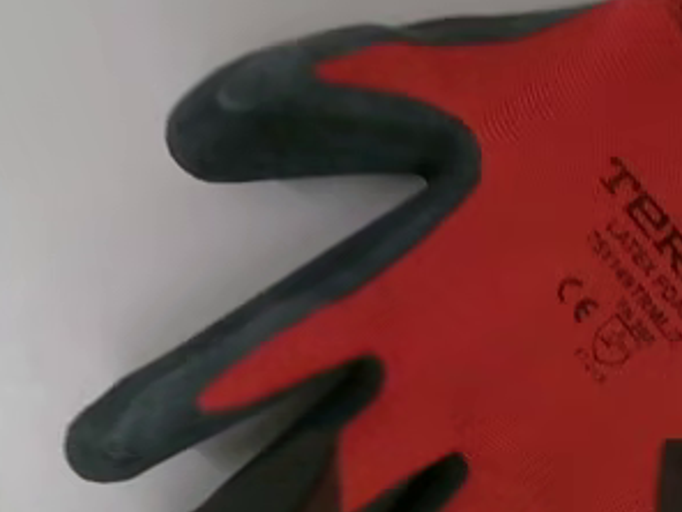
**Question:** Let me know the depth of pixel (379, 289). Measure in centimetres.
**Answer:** 18.6 cm

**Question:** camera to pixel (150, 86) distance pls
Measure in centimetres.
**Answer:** 23.0 cm

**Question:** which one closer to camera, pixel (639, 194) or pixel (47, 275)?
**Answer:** pixel (639, 194)

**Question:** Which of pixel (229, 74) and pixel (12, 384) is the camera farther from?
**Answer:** pixel (12, 384)

